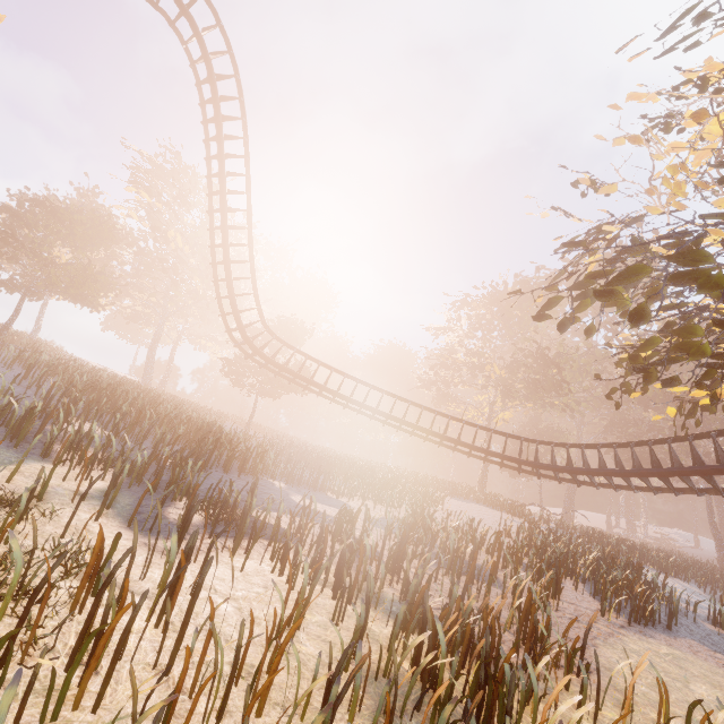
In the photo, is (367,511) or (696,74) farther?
(696,74)

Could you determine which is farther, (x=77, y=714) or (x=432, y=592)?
(x=432, y=592)

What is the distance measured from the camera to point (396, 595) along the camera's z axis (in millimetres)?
7766

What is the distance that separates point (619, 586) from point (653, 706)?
21.0 feet

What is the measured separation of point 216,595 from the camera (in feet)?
18.6

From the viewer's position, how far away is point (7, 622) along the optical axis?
3938mm

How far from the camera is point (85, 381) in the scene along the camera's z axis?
1656 centimetres

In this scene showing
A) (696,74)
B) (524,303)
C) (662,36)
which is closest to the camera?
(662,36)

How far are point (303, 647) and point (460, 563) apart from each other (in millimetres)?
6431

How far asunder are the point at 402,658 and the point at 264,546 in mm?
4489

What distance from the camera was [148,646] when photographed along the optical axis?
424cm

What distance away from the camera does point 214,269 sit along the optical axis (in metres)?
19.9

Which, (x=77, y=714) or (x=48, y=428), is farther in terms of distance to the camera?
(x=48, y=428)

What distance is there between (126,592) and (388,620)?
170 inches

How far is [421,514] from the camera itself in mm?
15445

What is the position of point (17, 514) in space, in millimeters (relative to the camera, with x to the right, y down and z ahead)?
(-4988, 2203, 5242)

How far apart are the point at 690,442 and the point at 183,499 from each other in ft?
57.6

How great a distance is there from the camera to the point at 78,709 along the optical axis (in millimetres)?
3273

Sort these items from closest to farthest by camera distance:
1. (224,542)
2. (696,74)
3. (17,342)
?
(224,542)
(696,74)
(17,342)

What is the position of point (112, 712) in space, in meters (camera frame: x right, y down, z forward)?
(-2.31, 3.24, 3.35)

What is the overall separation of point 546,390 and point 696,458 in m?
23.5

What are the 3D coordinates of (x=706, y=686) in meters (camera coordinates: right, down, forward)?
(7.56, 7.12, 7.95)

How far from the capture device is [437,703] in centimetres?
442
